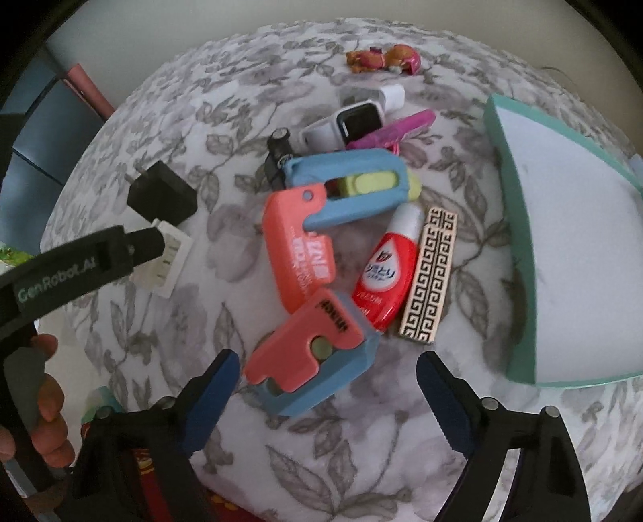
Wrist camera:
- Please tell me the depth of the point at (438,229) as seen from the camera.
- Roughly 12.9 centimetres
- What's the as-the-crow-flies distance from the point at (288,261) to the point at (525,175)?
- Roughly 17.1 centimetres
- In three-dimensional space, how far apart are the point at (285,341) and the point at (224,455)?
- Roughly 10.3 centimetres
